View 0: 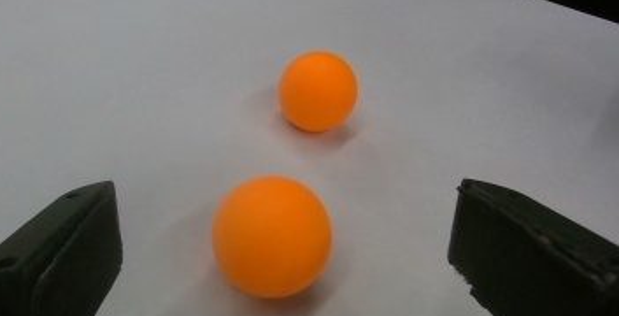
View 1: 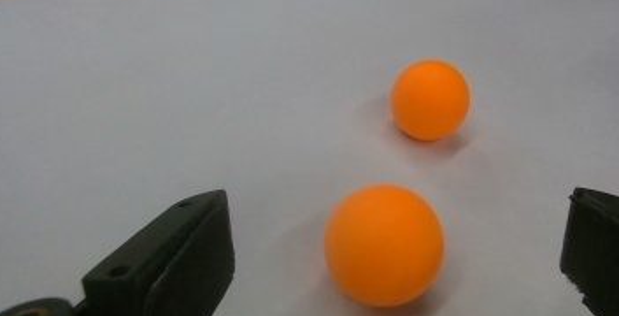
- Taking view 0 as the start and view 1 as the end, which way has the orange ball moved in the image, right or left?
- Right
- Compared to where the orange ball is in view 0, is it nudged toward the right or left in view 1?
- Right
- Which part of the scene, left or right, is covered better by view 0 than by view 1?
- Right
